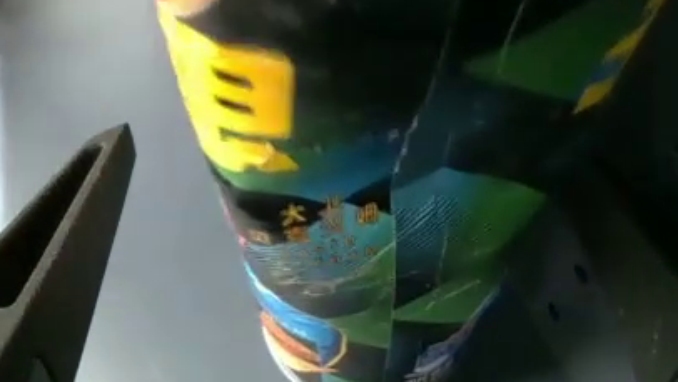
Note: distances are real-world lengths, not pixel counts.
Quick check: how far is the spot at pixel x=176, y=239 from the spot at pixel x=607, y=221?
Approximately 0.161m.
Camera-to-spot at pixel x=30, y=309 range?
Looks like 0.075m.
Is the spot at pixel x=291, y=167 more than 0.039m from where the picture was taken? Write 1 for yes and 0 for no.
1
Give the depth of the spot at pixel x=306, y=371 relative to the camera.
It's roughly 0.150m from the lens.
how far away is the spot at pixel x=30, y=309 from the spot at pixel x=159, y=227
Approximately 0.147m.
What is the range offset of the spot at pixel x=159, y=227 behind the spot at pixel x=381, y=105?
0.155m.
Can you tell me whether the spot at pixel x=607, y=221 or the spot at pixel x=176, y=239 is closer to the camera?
The spot at pixel x=607, y=221 is closer.
